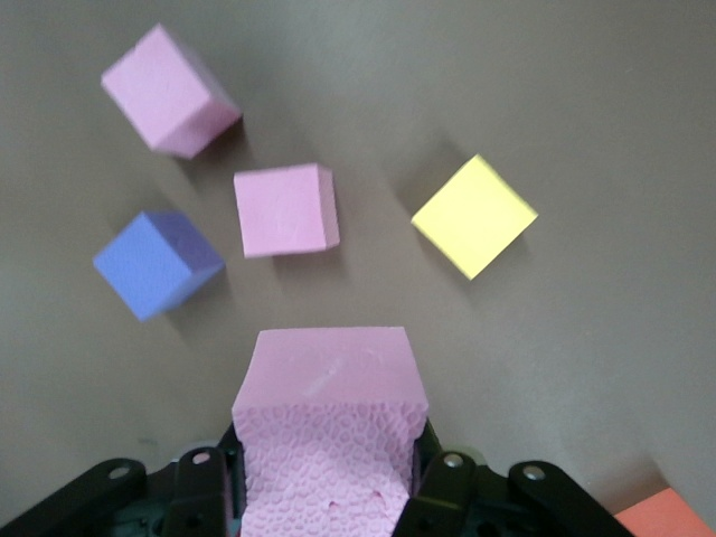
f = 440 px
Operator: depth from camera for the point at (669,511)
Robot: 0.361 metres
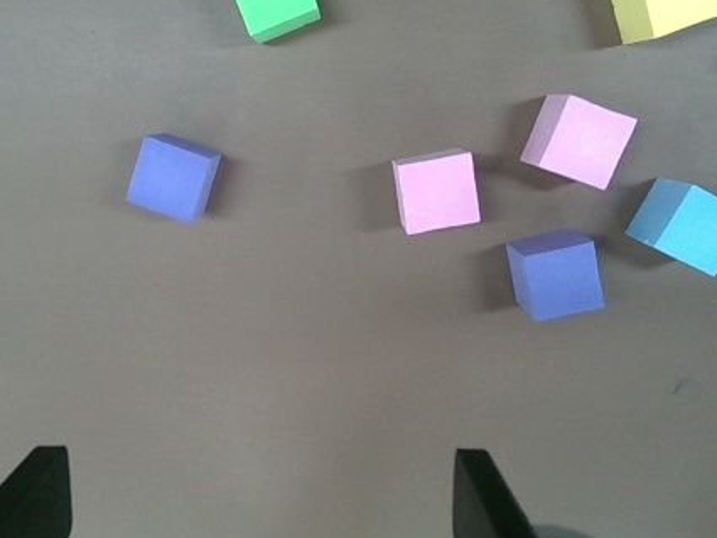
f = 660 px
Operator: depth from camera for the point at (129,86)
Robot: 0.584 metres
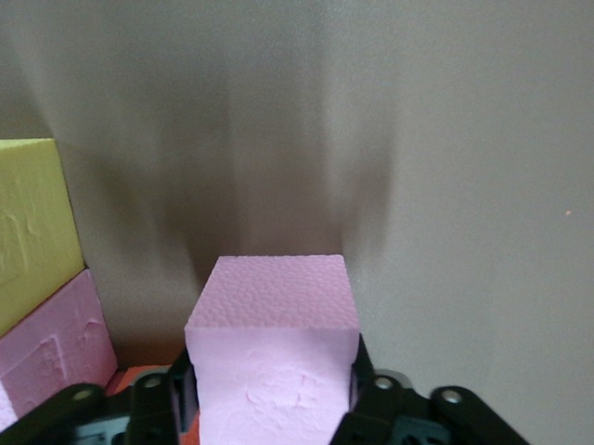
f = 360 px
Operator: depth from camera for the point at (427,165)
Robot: 0.163 metres
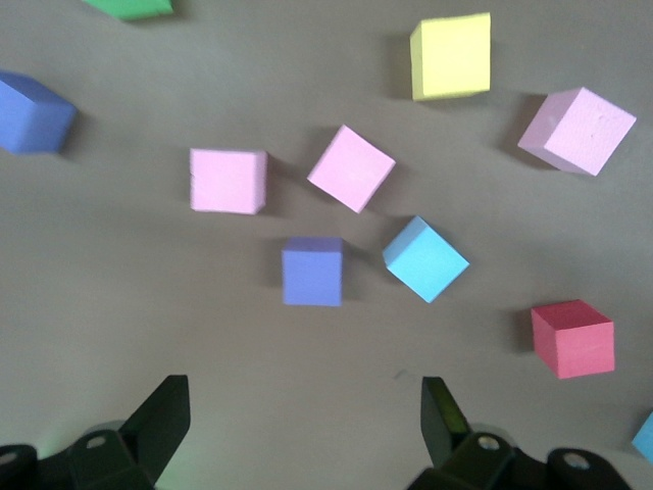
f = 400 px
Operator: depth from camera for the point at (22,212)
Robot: 0.473 metres
